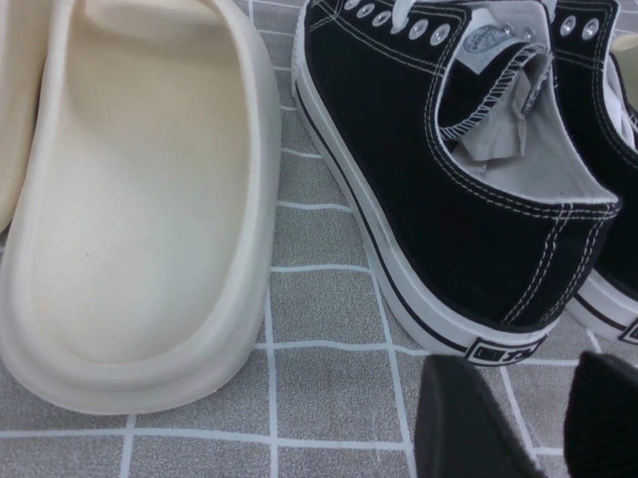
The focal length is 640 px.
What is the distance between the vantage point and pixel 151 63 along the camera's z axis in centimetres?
32.3

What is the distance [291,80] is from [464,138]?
0.381 ft

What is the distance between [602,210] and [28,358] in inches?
7.62

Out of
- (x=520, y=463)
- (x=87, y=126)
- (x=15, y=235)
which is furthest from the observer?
(x=87, y=126)

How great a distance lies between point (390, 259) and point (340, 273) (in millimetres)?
30

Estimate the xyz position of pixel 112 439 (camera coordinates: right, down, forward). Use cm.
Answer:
(-7.1, 7.0, 21.7)

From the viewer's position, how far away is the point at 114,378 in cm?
20.3

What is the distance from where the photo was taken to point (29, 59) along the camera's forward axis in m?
0.281

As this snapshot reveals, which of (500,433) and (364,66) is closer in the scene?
(500,433)

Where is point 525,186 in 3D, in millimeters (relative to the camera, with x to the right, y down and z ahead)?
(87, -22, 280)

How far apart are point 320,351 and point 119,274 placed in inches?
3.44

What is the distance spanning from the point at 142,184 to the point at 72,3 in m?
0.086

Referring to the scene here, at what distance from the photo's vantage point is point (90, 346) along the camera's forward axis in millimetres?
225

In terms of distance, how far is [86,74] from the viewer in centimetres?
30.3

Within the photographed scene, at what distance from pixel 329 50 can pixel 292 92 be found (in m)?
0.055

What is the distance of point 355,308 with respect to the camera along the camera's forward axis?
28.7cm

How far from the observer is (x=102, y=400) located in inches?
8.32

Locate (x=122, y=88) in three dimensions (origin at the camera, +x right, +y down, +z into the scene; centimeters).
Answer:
(-9.7, -7.5, 31.4)

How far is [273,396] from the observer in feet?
0.805

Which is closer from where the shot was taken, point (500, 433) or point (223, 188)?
point (500, 433)

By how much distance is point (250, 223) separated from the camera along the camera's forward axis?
0.234 metres

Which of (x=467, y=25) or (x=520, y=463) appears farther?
(x=467, y=25)

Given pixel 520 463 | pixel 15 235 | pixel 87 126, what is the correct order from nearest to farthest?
pixel 520 463, pixel 15 235, pixel 87 126
